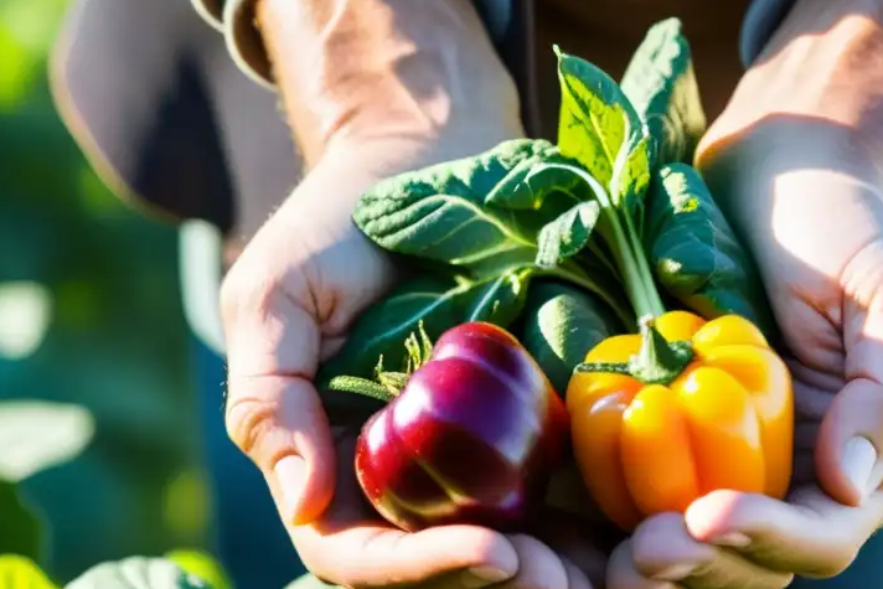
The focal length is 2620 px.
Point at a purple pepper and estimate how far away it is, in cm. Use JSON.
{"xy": [466, 437], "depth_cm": 83.6}
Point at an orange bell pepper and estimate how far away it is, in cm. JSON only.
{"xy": [681, 417], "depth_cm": 85.0}
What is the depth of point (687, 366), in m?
0.860
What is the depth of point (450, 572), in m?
0.788
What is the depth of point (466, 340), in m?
0.848
